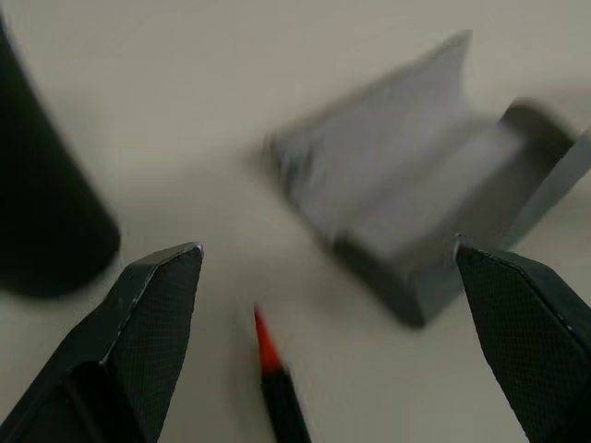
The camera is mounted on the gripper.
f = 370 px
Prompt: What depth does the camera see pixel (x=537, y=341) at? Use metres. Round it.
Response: about 0.07 metres

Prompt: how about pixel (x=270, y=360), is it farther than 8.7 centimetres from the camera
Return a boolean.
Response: true

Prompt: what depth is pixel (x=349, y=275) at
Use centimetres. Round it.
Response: about 19 centimetres

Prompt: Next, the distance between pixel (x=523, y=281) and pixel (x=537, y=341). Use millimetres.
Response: about 12 millimetres

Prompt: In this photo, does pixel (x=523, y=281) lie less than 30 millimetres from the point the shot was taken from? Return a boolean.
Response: false

